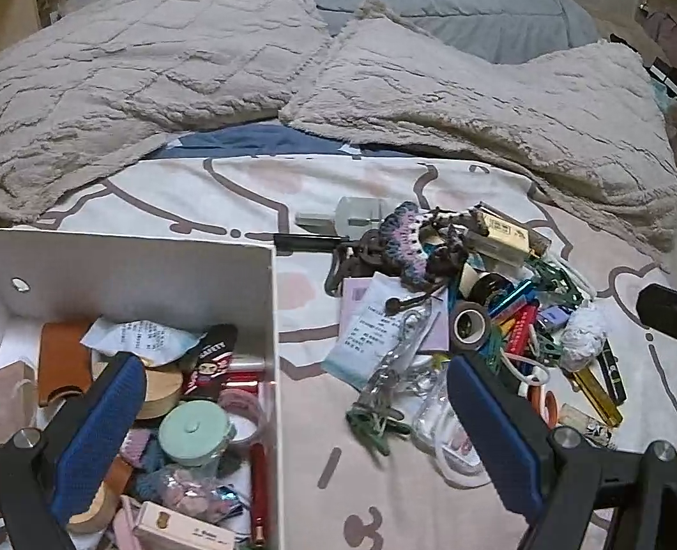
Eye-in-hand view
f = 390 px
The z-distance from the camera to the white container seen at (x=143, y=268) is 257 millimeters.
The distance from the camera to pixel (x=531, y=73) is 639 millimeters.
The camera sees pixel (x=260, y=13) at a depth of 556 millimeters.
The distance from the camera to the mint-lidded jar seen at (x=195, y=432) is 224 millimeters.
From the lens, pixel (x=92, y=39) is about 427 millimeters away.
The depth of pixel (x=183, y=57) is 489 millimeters.
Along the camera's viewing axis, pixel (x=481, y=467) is 271 millimeters out.
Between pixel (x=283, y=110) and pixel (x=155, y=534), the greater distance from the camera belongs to pixel (x=283, y=110).
